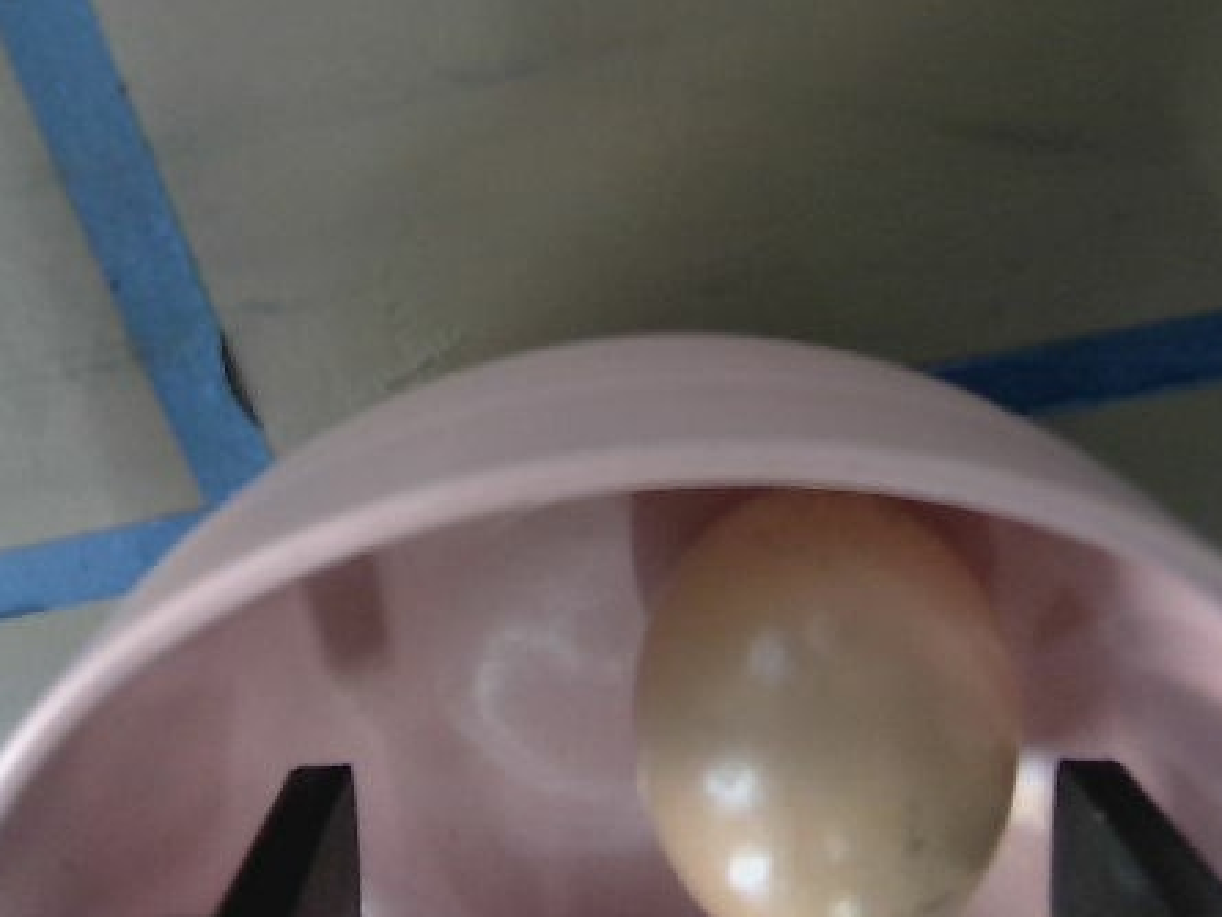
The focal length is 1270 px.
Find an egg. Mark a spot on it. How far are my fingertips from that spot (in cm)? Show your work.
Where the fingertips would meet: at (698, 806), depth ≈ 16.0 cm
Egg: at (827, 723), depth ≈ 12.8 cm
Ahead = object depth − fingertip depth = 12.8 − 16.0 = -3.2 cm
Right of the fingertips ≈ 1.1 cm
Down from the fingertips ≈ -2.0 cm
Total distance = √(ahead² + right² + down²) = √((-3.2)² + 1.1² + (-2.0)²) = 3.9 cm
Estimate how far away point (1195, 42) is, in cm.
13.1
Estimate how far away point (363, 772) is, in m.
0.157
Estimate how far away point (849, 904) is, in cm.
13.0
